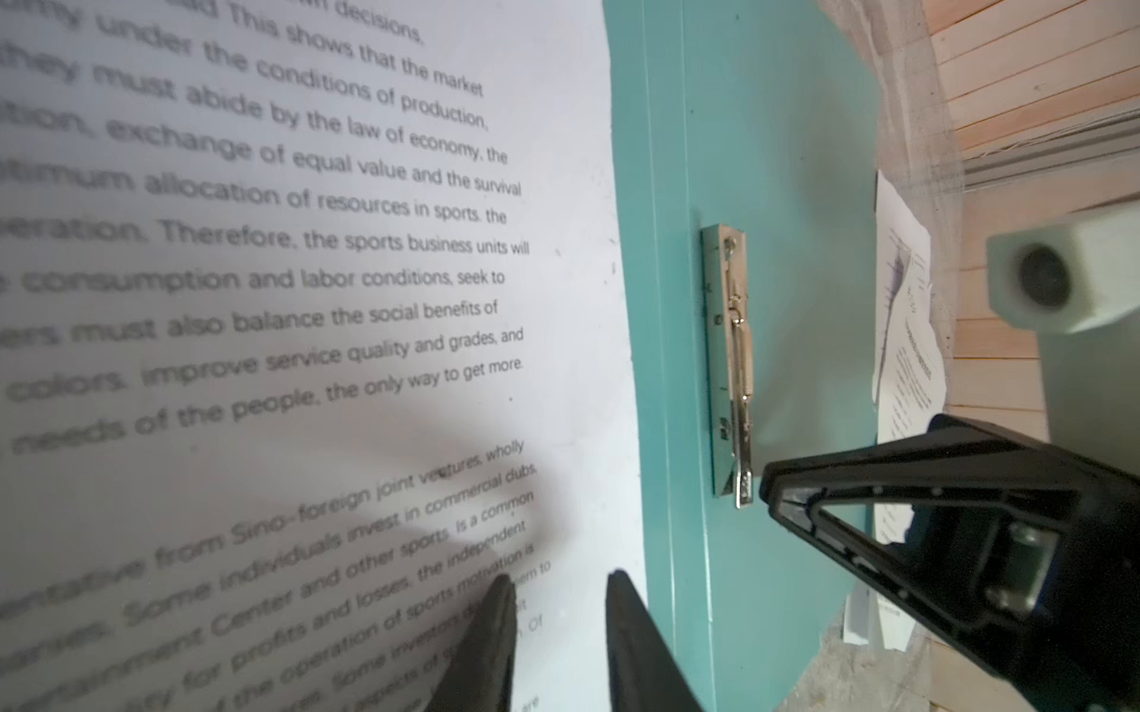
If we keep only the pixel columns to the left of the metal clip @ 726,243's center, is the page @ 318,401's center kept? yes
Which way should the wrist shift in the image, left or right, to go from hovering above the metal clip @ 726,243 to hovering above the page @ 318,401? left
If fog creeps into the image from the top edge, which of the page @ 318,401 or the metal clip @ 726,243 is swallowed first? the metal clip
